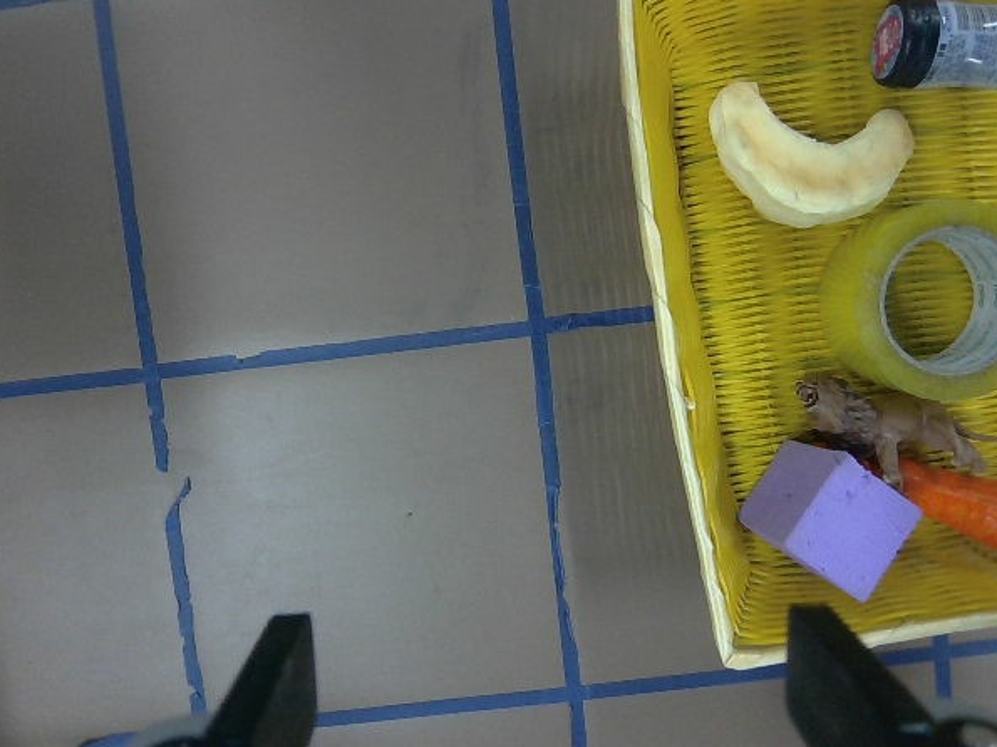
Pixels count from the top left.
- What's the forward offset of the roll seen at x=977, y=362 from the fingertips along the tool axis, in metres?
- Around 0.279 metres
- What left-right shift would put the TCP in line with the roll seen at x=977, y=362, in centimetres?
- Right 25.9 centimetres
